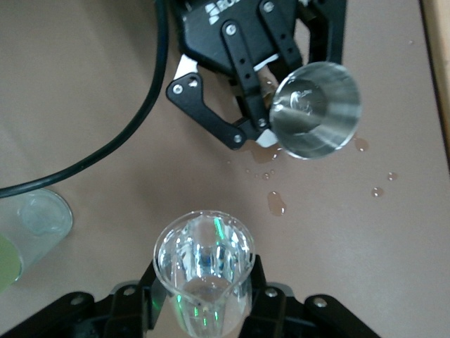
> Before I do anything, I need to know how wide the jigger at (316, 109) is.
approximately 50 millimetres
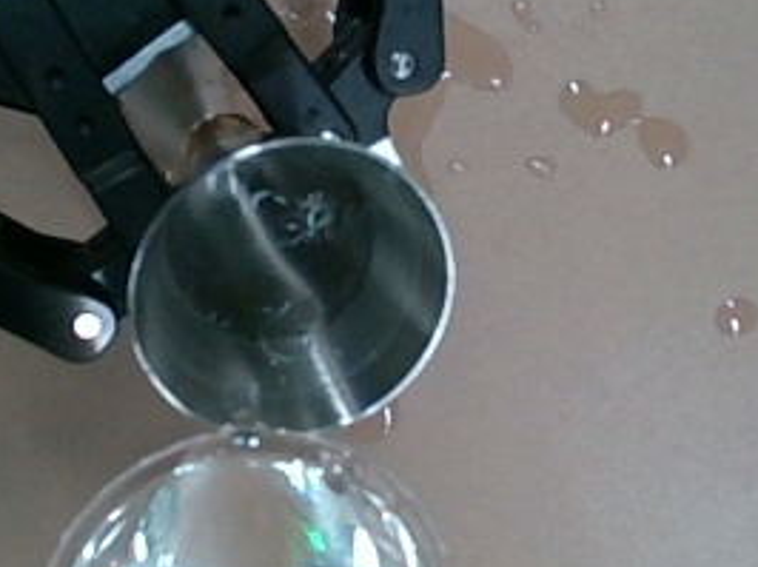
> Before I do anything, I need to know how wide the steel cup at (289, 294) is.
approximately 44 millimetres
